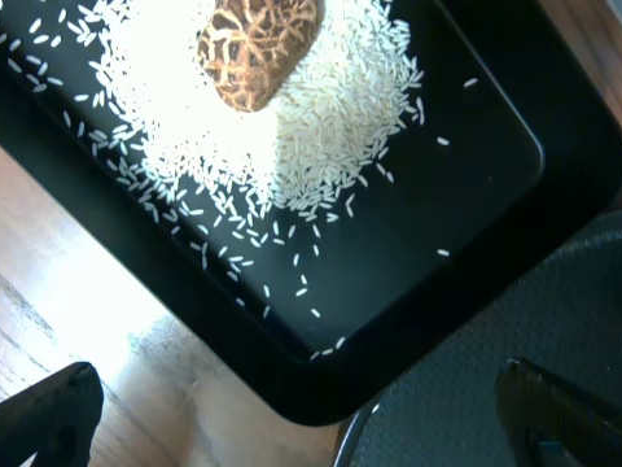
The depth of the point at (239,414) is 0.233 m.
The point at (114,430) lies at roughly 0.229 m from the camera.
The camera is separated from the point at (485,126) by 0.206 m.
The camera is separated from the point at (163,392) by 0.226 m.
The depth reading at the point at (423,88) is 0.199 m.
